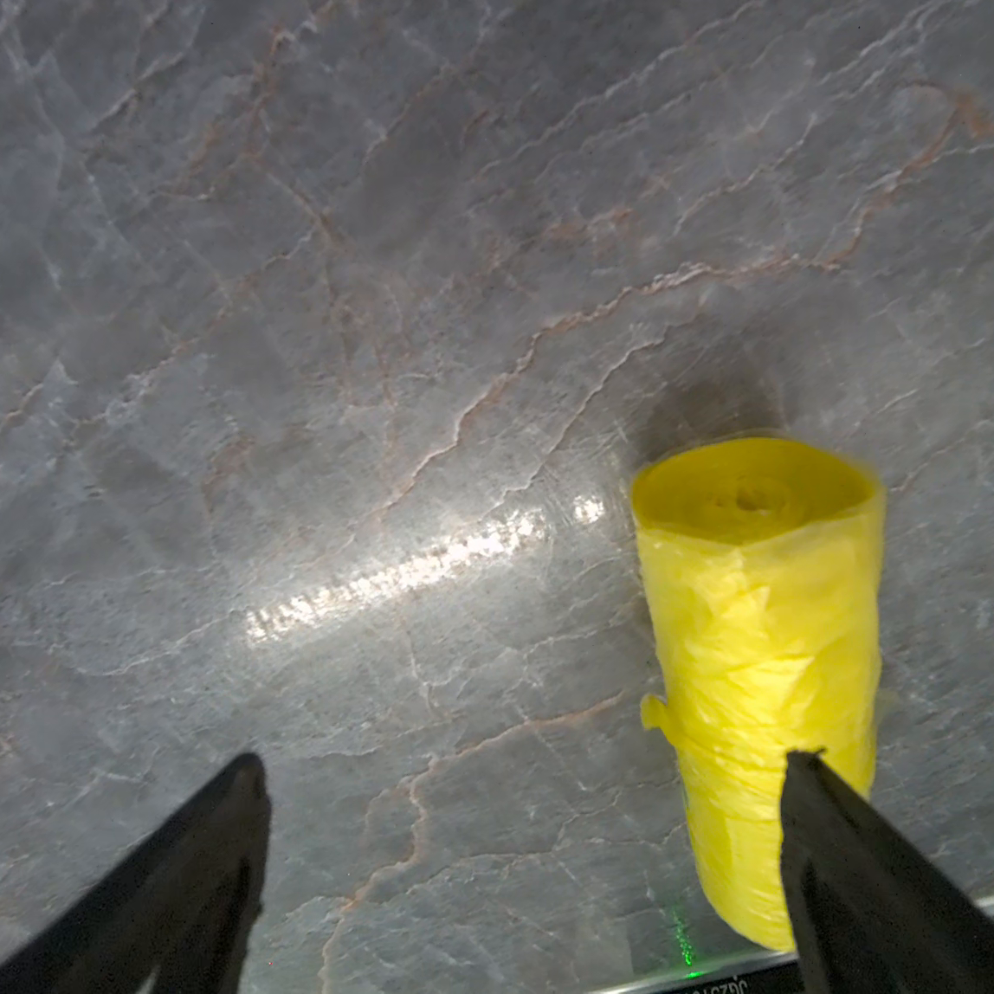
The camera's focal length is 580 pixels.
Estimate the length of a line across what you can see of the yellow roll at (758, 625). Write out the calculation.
True size ≈ 13.1 cm
Endpoints: (758, 438), (758, 942)
Size in the image = 942 - 438 = 504 px
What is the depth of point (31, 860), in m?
0.210
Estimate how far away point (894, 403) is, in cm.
14.8
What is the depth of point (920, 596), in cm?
17.2
